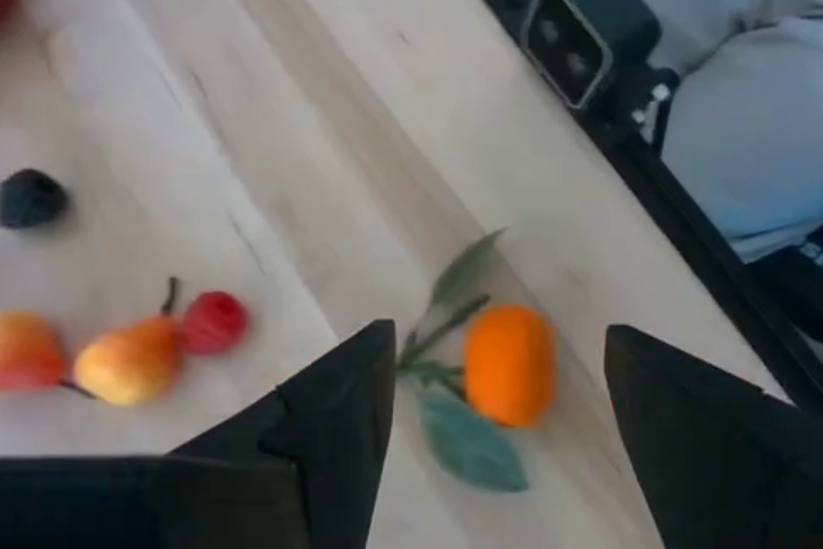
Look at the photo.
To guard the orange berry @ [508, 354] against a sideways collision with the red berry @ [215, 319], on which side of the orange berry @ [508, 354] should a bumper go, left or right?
left
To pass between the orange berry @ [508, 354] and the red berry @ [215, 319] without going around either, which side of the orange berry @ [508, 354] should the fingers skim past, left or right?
left
